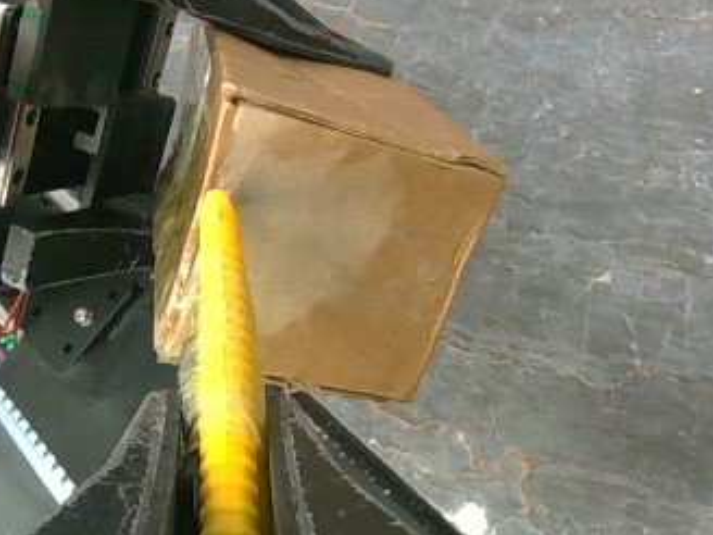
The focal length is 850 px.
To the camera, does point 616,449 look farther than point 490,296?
No

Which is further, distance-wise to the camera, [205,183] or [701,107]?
[701,107]

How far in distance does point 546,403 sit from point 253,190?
21.7cm

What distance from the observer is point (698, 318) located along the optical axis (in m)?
0.365

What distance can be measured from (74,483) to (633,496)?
0.280 metres

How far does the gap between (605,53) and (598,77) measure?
0.014m

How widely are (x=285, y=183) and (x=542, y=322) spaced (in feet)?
0.708

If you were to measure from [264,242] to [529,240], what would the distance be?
225 mm

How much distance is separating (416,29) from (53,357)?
278mm

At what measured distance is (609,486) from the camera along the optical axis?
35.1 centimetres

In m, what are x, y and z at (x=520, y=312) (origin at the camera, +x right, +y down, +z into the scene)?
(0.072, 0.020, 0.394)

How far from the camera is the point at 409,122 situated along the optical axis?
22.2cm

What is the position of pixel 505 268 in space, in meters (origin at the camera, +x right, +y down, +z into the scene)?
(0.067, 0.001, 0.405)

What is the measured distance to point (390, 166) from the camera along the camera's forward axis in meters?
0.205

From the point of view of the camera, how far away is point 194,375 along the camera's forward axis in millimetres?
127

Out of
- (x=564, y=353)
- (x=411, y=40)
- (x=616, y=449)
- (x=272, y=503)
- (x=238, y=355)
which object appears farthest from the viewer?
(x=411, y=40)

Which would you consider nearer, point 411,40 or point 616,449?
point 616,449

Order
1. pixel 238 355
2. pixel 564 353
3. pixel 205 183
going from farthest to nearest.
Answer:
pixel 564 353 > pixel 205 183 > pixel 238 355

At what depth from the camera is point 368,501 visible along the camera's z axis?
9.7 centimetres

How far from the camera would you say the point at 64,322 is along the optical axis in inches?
18.99

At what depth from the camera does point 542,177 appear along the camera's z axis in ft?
1.369

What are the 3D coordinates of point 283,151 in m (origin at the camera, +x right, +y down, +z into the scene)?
(-0.017, -0.027, 0.198)

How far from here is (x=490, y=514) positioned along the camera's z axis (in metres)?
0.363
